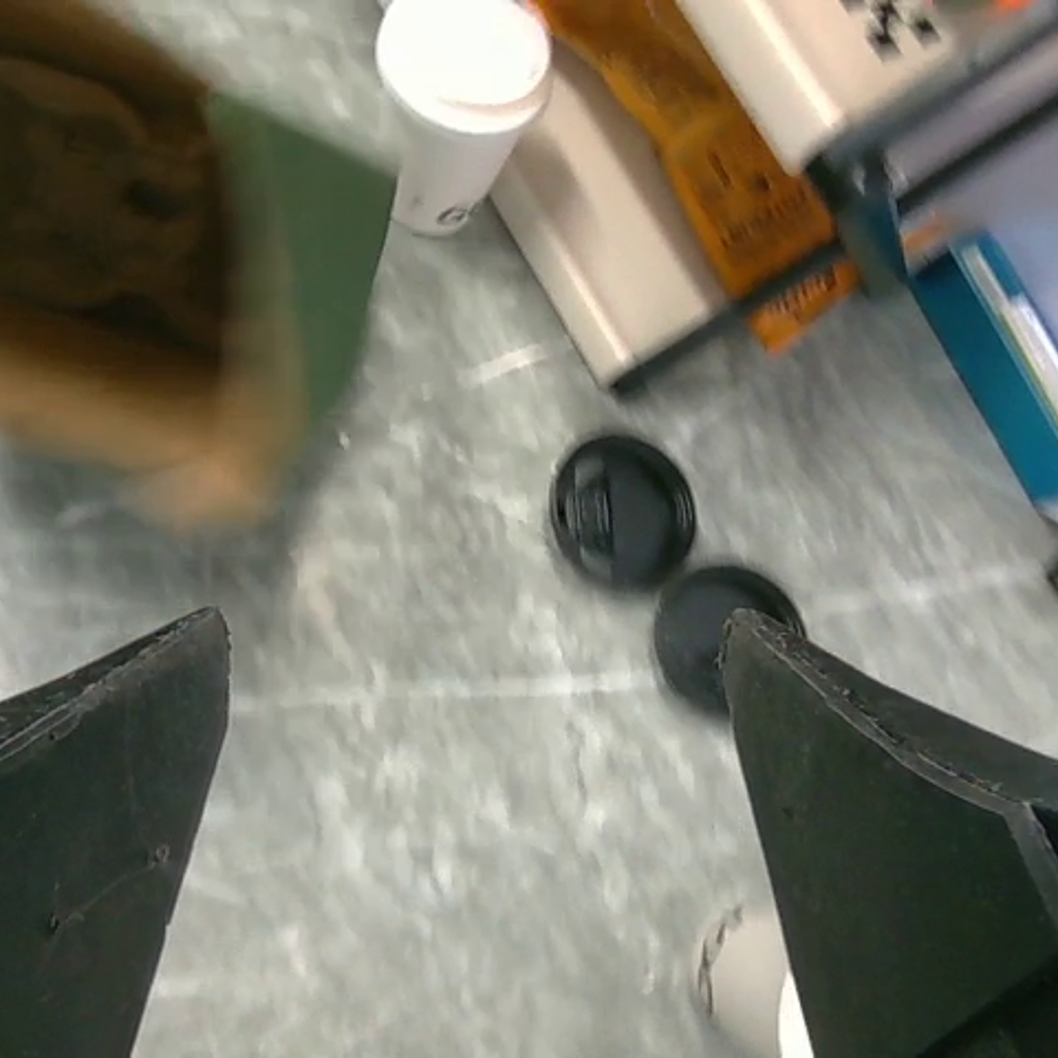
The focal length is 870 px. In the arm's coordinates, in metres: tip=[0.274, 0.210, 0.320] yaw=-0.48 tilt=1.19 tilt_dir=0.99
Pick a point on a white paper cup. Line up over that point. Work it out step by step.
White paper cup: at (463, 65)
Spot straight below the gripper: (352, 736)
Gap right in the picture ≈ 0.026 m
Gap up in the picture ≈ 0.311 m
Picture right, in the arm's axes = (cos(yaw), sin(yaw)) = (cos(-0.48), sin(-0.48)) = (0.887, -0.462)
Picture up, in the arm's axes = (-sin(yaw), cos(yaw)) = (0.462, 0.887)
Move = gap right * picture right + gap up * picture up = 0.026 * (0.887, -0.462) + 0.311 * (0.462, 0.887) = (0.167, 0.264) m
New position = tip + move = (0.274, 0.210) + (0.167, 0.264) = (0.441, 0.474) m
Length of the move = sqrt(0.167^2 + 0.264^2) = 0.312 m
Lined up to begin with (within 0.02 m)? 0.312 >= 0.02, so no
